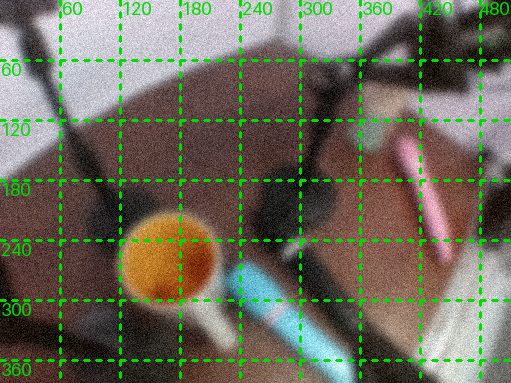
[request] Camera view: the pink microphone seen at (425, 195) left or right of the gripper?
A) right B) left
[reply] A) right
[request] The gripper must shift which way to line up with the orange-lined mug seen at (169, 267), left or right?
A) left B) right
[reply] A) left
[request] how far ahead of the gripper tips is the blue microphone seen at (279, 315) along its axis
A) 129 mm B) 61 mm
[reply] A) 129 mm
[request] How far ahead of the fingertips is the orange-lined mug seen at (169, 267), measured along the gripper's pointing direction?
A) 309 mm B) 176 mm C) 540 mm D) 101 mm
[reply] B) 176 mm
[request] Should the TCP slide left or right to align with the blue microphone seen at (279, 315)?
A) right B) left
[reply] A) right
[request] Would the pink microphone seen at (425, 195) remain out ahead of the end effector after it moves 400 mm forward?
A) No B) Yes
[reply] A) No
